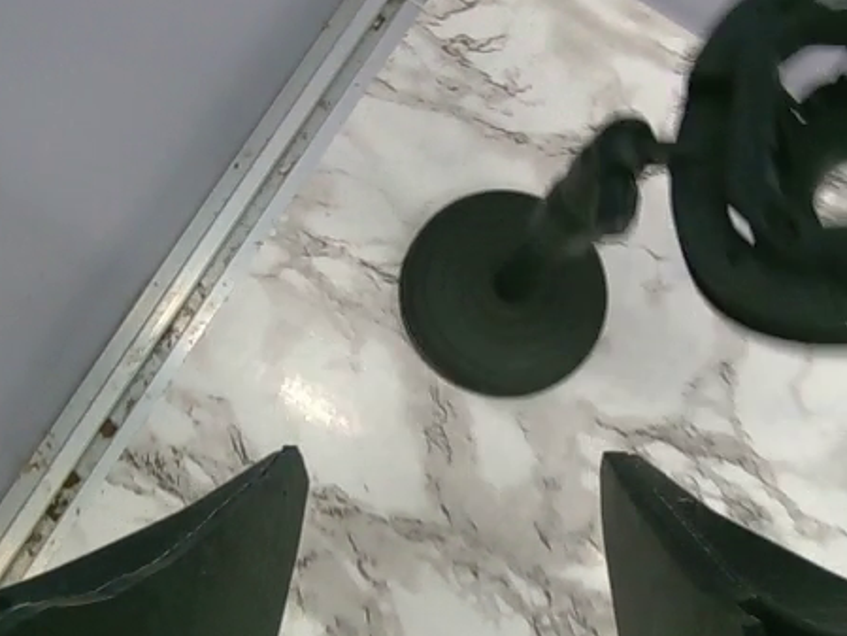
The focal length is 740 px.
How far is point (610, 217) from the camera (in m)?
0.223
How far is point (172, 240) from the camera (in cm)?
39.0
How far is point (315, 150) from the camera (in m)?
0.395
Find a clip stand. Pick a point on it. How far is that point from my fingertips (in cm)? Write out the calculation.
Where the fingertips would meet: pixel (458, 472), depth ≈ 14.9 cm
Clip stand: pixel (504, 276), depth ≈ 36.9 cm
Ahead = object depth − fingertip depth = 36.9 − 14.9 = 22.0 cm
Right of the fingertips ≈ 1.4 cm
Down from the fingertips ≈ -7.0 cm
Total distance = √(ahead² + right² + down²) = √(22.0² + 1.4² + (-7.0)²) = 23.1 cm
